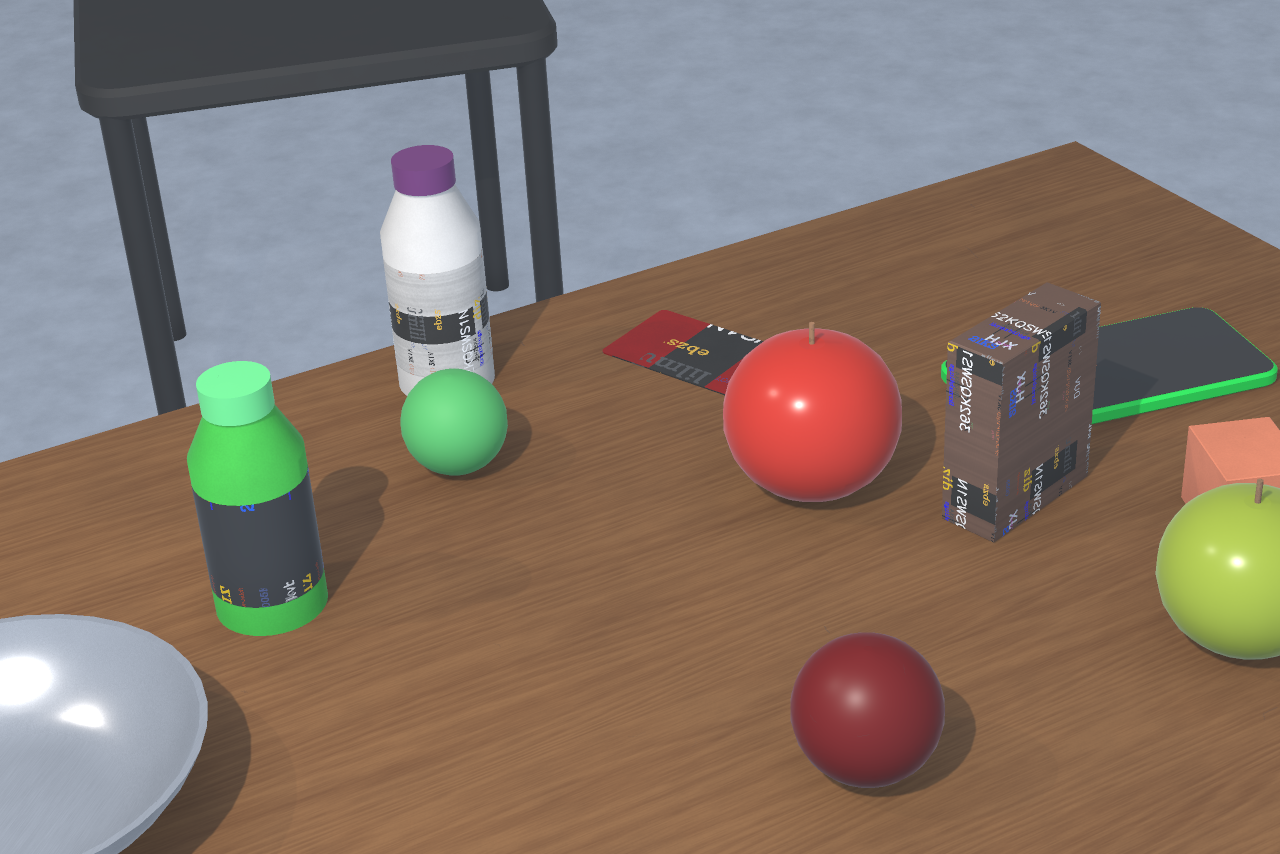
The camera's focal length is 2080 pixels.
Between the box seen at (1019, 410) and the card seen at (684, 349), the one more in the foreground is the box.
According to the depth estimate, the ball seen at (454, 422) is 952 mm from the camera.
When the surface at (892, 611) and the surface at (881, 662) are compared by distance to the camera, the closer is the surface at (881, 662).
